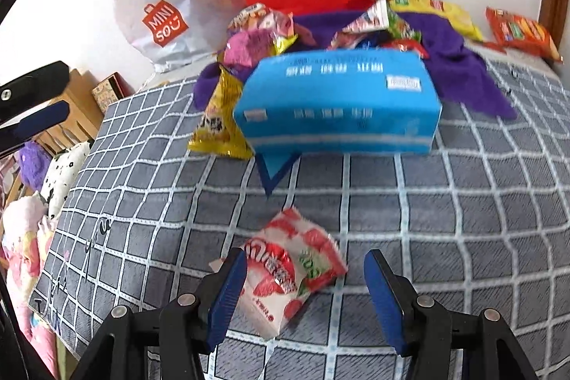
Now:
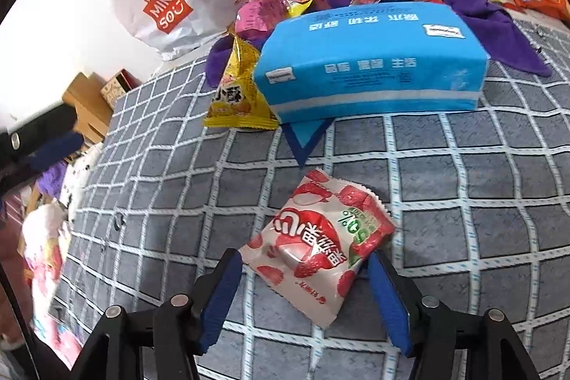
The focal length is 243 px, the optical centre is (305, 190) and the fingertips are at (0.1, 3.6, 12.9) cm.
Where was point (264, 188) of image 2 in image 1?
[235, 211]
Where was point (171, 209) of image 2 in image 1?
[154, 220]
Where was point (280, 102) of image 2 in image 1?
[255, 136]
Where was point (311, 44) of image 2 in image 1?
[285, 88]
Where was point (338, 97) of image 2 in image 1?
[305, 136]
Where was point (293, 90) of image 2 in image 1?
[266, 128]
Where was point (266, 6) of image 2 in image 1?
[254, 39]
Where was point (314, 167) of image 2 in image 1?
[278, 197]
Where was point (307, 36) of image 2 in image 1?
[283, 79]
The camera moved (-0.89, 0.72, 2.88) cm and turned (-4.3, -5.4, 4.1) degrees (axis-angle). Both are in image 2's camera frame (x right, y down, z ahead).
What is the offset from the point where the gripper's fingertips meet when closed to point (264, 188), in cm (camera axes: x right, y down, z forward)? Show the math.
Match in image 1: (235, 211)
Lens distortion: small
Corrected for the turn = (235, 211) rotated by (4.3, 5.4, -4.1) degrees = (260, 196)
Shift in y = 196 - 188 = 8 px, too small to triangulate
Estimated depth ≈ 16.5 cm
Right of the camera = (x - centre x) · depth / focal length = (264 - 305) · 16.5 / 243 = -2.8 cm
Down from the camera = (y - centre y) · depth / focal length = (188 - 190) · 16.5 / 243 = -0.1 cm
From the fingertips = (right, down, depth) - fingertips = (-2.8, -0.1, 16.5) - (0.1, 3.6, 12.9) = (-2.9, -3.7, 3.6) cm
Would the fingertips close on that exact spot? no
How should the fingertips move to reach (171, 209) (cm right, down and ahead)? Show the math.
Match in image 1: (154, 220)
Lens distortion: too large to triangulate
Estimated depth ≈ 18.4 cm
Right of the camera ≈ -11.4 cm
Down from the camera ≈ 1.6 cm
From the fingertips = (right, down, depth) - fingertips = (-11.4, 1.6, 18.4) - (0.1, 3.6, 12.9) = (-11.5, -2.0, 5.5) cm
Would the fingertips close on that exact spot? no
